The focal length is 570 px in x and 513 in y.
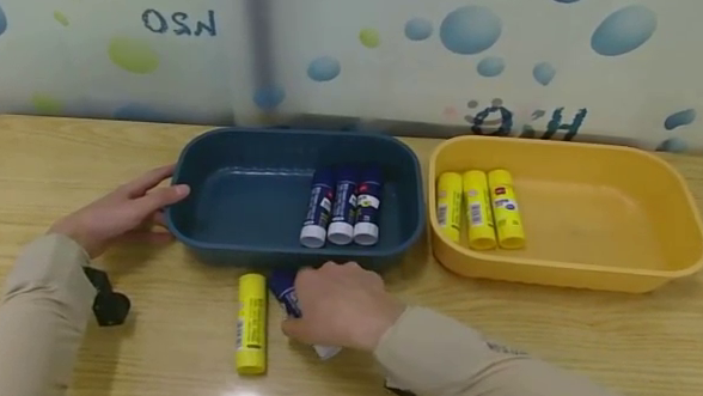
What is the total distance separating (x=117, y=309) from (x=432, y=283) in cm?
29.4

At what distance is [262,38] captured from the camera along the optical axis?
581mm

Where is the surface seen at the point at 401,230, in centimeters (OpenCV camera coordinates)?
(5.0, 3.6, 58.8)

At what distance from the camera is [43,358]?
376mm

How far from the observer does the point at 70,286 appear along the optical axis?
424mm

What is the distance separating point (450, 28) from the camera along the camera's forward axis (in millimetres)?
580

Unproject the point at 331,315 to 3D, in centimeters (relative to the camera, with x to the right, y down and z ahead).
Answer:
(-1.5, 9.6, 42.7)

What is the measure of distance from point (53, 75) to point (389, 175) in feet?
1.342

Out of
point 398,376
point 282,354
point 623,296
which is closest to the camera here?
point 398,376

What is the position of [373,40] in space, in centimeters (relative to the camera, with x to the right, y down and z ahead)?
(2.4, -18.5, 59.7)

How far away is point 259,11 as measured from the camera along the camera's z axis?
551 mm

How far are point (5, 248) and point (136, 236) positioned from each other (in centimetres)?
14.1

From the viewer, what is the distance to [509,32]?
583mm

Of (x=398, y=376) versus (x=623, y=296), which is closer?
(x=398, y=376)

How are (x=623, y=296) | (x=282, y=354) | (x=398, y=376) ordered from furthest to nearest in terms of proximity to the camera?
(x=623, y=296) → (x=282, y=354) → (x=398, y=376)

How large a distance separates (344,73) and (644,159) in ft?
1.118

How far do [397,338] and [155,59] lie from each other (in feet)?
1.413

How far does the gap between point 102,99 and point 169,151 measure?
0.111m

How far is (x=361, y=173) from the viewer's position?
62.0 centimetres

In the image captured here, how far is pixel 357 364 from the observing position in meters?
0.507

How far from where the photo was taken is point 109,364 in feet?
1.617

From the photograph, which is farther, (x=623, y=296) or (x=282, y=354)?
(x=623, y=296)
